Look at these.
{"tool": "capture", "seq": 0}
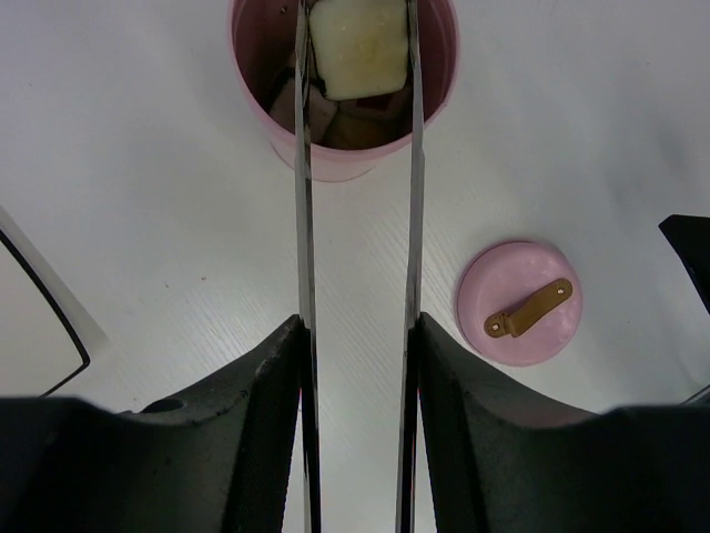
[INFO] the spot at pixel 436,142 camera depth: 14.0 inches
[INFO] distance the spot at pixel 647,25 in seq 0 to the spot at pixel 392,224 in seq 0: 10.9 inches
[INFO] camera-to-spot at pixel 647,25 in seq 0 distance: 14.4 inches
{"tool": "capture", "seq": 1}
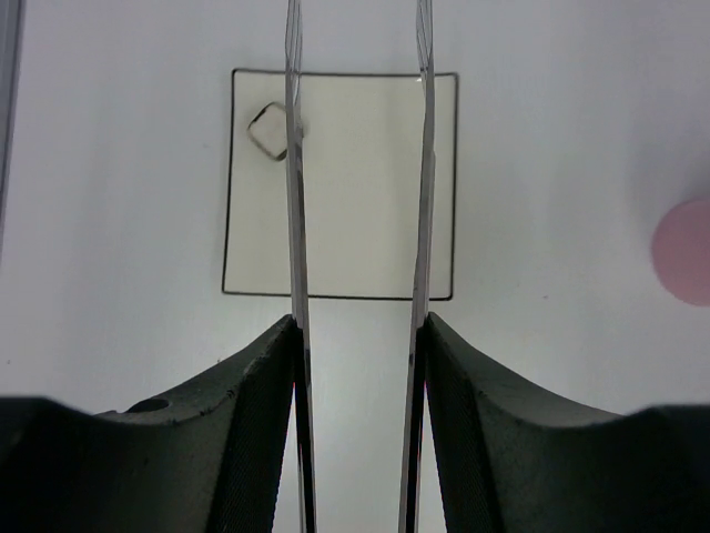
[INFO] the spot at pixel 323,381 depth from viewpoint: 16.5 inches
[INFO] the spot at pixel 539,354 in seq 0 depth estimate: 14.4 inches
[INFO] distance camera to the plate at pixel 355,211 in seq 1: 16.6 inches
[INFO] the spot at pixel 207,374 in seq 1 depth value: 3.7 inches
